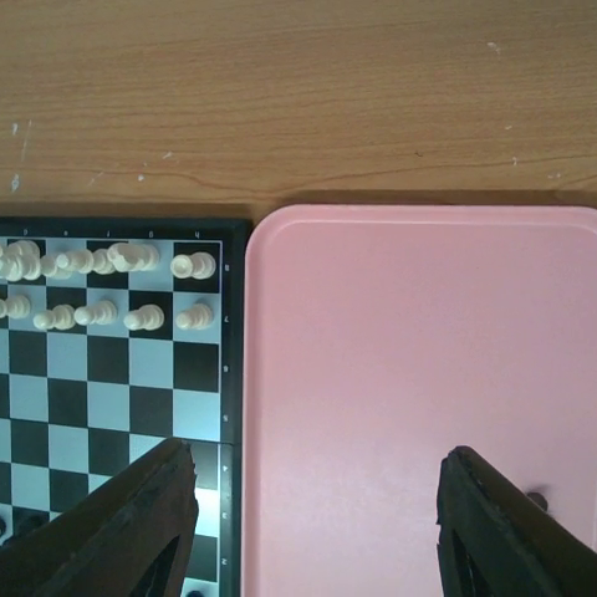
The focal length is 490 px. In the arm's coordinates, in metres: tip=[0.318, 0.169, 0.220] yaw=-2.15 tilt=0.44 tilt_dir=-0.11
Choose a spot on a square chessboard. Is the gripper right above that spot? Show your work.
Square chessboard: at (31, 416)
Where the gripper would land: (393, 333)
Gap right in the picture ~ -0.248 m
Gap up in the picture ~ -0.064 m
Picture right, in the arm's axes = (cos(yaw), sin(yaw)) = (cos(-2.15), sin(-2.15)) = (-0.547, -0.837)
Picture up, in the arm's axes = (-sin(yaw), cos(yaw)) = (0.837, -0.547)
Move = gap right * picture right + gap up * picture up = -0.248 * (-0.547, -0.837) + (-0.064) * (0.837, -0.547) = (0.082, 0.243) m
Goal = tip + move = (0.318, 0.169) + (0.082, 0.243) = (0.400, 0.412) m
Length of the move = sqrt(0.082**2 + 0.243**2) = 0.256 m
Lined up (within 0.02 m)? 0.256 >= 0.02, so no
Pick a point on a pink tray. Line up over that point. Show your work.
Pink tray: at (412, 332)
Where the gripper would land: (393, 333)
Gap right in the picture ~ 0.011 m
Gap up in the picture ~ 0.000 m
Picture right, in the arm's axes = (cos(yaw), sin(yaw)) = (cos(-2.15), sin(-2.15)) = (-0.547, -0.837)
Picture up, in the arm's axes = (-sin(yaw), cos(yaw)) = (0.837, -0.547)
Move = gap right * picture right + gap up * picture up = 0.011 * (-0.547, -0.837) + 0.000 * (0.837, -0.547) = (-0.006, -0.009) m
Goal = tip + move = (0.318, 0.169) + (-0.006, -0.009) = (0.312, 0.160) m
Length of the move = sqrt((-0.006)**2 + (-0.009)**2) = 0.011 m
Already lined up (within 0.02 m)? 0.011 < 0.02, so yes
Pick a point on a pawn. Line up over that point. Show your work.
Pawn: at (147, 317)
Where the gripper would land: (393, 333)
Gap right in the picture ~ -0.149 m
Gap up in the picture ~ 0.008 m
Picture right, in the arm's axes = (cos(yaw), sin(yaw)) = (cos(-2.15), sin(-2.15)) = (-0.547, -0.837)
Picture up, in the arm's axes = (-sin(yaw), cos(yaw)) = (0.837, -0.547)
Move = gap right * picture right + gap up * picture up = -0.149 * (-0.547, -0.837) + 0.008 * (0.837, -0.547) = (0.088, 0.120) m
Goal = tip + move = (0.318, 0.169) + (0.088, 0.120) = (0.406, 0.289) m
Length of the move = sqrt(0.088**2 + 0.120**2) = 0.149 m
Already lined up (within 0.02 m)? 0.149 >= 0.02, so no
